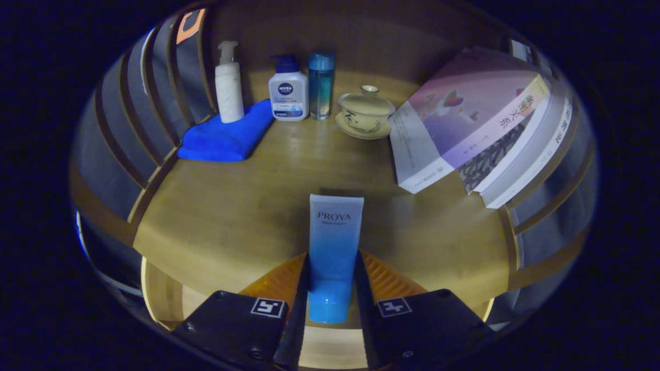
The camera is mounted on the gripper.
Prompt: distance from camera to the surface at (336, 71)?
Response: 22.6 centimeters.

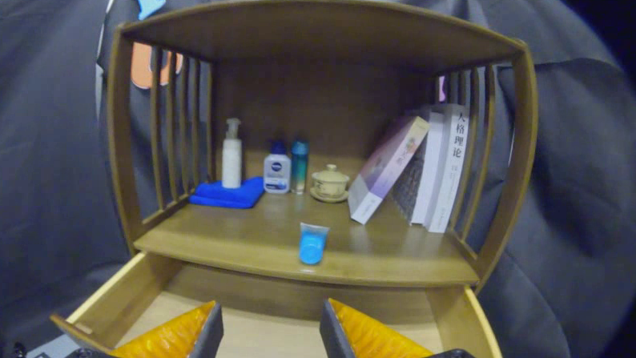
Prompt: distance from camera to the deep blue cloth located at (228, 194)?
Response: 50.4 centimeters.

